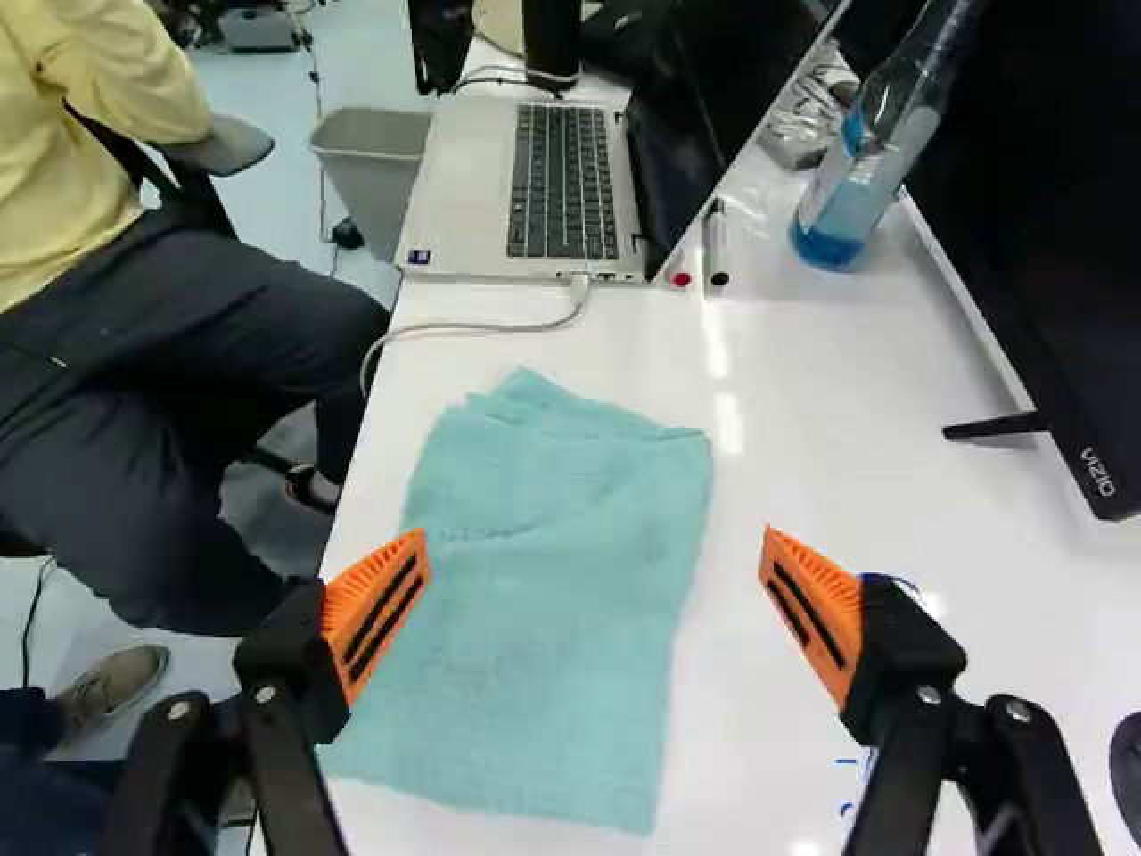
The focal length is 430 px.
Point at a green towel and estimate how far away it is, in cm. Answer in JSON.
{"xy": [537, 589], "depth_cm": 22.9}
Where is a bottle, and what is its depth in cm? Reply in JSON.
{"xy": [856, 195], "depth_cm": 36.9}
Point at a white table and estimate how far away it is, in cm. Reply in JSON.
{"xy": [894, 411], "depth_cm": 34.5}
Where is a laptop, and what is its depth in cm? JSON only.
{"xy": [562, 188], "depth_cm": 43.7}
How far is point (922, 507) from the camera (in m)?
0.303
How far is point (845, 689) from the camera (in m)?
0.119
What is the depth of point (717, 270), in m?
0.389
